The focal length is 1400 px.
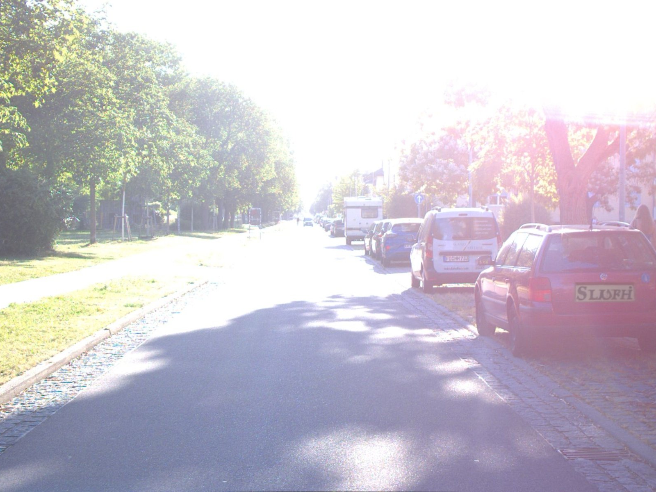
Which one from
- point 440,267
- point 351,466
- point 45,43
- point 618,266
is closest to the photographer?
point 351,466

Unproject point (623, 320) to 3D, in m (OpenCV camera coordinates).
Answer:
(3.16, 0.79, 15.00)

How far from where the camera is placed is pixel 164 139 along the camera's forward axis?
54.8 meters

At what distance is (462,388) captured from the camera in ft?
43.6

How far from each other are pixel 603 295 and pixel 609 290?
0.17m

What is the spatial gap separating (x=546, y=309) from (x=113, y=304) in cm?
1025

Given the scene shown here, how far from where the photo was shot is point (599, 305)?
15.1 m

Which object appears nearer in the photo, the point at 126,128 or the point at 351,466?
the point at 351,466

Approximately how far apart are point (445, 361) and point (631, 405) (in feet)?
12.7

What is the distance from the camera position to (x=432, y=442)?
10.1 metres

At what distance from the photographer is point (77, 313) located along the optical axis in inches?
823

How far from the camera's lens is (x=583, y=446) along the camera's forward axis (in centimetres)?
1006

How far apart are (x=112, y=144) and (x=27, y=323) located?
26495 mm

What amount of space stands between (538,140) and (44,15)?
107 ft

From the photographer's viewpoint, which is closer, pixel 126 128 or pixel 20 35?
pixel 20 35

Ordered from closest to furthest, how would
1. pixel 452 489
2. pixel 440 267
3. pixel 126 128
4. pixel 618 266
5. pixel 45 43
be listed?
pixel 452 489, pixel 618 266, pixel 45 43, pixel 440 267, pixel 126 128

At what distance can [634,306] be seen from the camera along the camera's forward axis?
49.4 ft

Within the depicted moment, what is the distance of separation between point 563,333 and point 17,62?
12708mm

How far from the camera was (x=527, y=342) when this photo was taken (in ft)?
51.5

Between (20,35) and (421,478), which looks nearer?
(421,478)

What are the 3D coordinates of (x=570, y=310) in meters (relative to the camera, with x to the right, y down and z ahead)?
(2.61, 0.68, 15.09)

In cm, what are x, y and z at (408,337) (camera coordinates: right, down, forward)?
(107, 121, 1865)

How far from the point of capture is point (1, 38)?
23.6m
